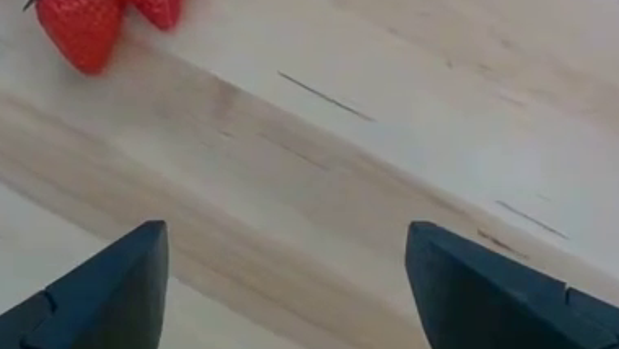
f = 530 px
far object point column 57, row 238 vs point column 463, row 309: Point column 57, row 238
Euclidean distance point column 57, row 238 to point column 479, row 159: 15.9 centimetres
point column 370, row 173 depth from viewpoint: 19.3 centimetres
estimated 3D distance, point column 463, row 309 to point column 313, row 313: 10.5 centimetres
